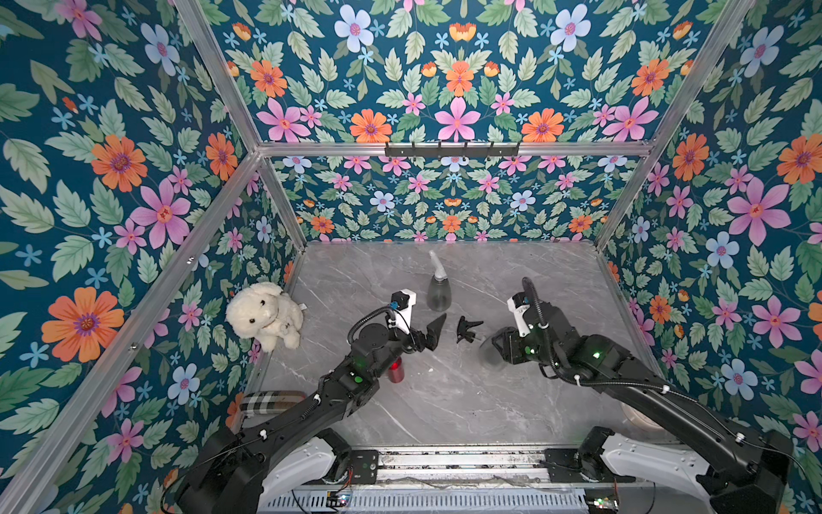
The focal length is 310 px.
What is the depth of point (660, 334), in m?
0.961
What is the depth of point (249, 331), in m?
0.827
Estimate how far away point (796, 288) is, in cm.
59.8
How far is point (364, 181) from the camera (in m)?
1.059
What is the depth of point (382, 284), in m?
1.109
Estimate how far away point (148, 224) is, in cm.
62.7
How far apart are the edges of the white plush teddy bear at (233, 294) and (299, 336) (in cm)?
21.6
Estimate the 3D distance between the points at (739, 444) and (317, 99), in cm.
109.0
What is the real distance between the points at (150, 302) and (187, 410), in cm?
29.8
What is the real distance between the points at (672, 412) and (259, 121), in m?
1.141
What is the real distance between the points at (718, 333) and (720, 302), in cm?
7.7
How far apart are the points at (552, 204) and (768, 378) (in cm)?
72.5
